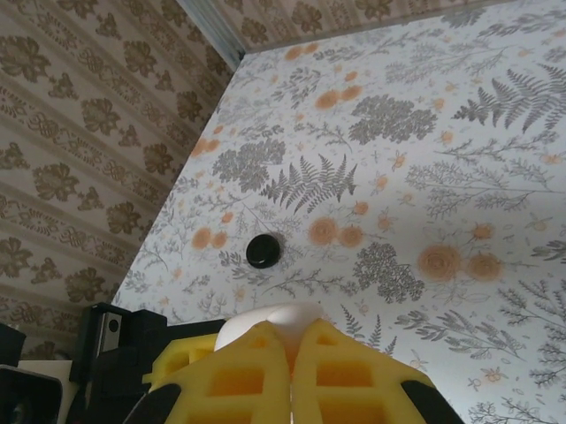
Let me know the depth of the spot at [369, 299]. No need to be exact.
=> about 379 mm
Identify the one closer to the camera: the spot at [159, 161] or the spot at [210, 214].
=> the spot at [210, 214]
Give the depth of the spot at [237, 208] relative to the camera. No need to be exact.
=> about 554 mm
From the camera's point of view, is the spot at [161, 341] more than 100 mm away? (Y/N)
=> Y
